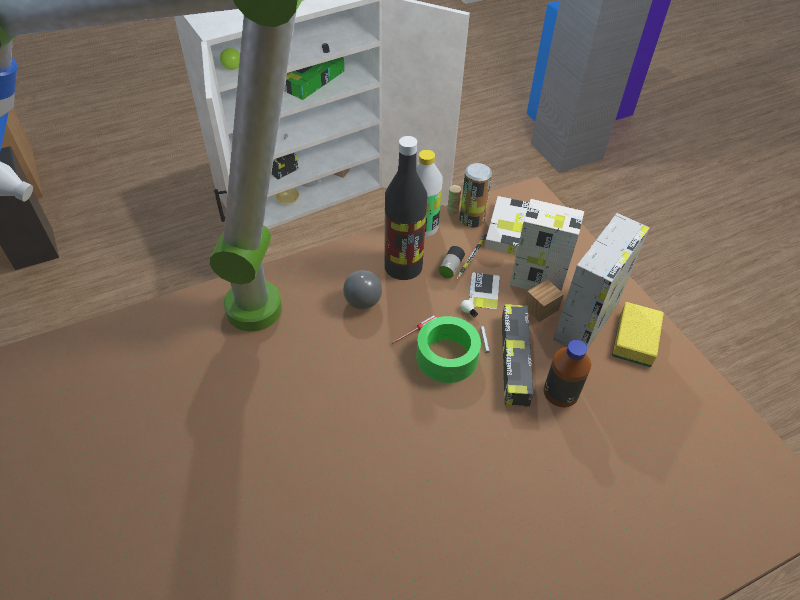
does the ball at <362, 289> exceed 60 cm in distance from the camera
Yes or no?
Yes
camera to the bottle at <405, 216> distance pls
121 cm
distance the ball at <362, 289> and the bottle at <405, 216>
15 cm
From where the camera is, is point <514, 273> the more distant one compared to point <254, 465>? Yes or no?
Yes
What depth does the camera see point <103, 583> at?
96 cm
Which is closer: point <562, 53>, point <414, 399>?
Point <414, 399>
